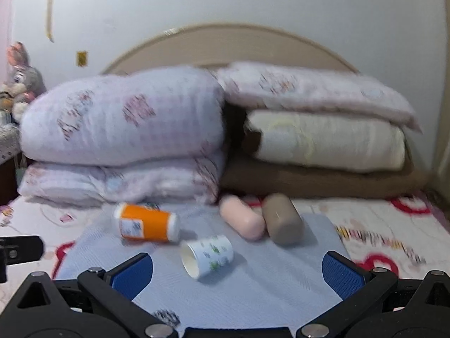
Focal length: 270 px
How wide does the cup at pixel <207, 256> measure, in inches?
2.5 inches
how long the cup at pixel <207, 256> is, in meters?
0.097 meters
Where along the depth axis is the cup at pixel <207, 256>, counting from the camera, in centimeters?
43.4 centimeters
